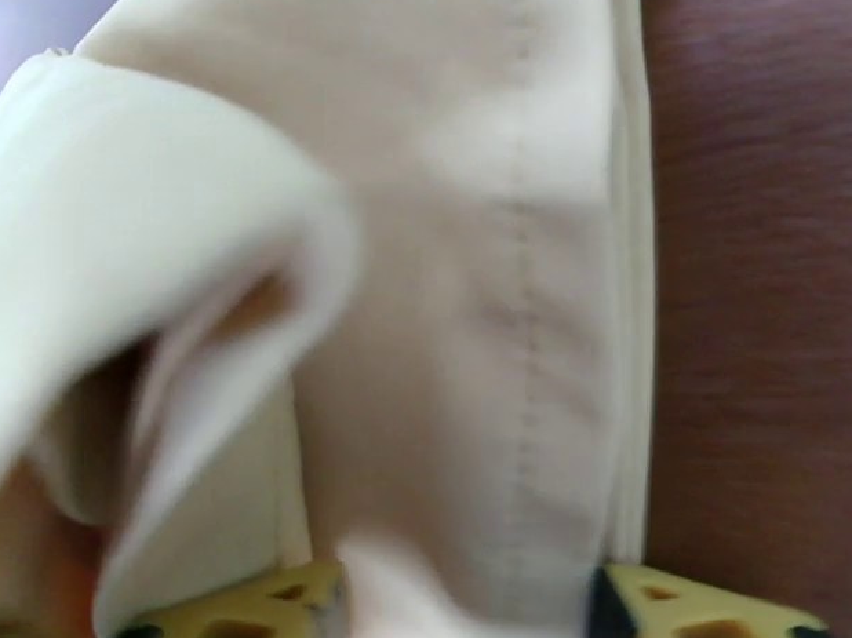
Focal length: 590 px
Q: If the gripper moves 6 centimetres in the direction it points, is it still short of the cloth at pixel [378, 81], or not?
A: no
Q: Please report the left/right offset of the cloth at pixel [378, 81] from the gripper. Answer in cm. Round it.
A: left by 2 centimetres
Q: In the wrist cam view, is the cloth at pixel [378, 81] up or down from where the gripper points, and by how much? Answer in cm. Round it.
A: up by 7 centimetres
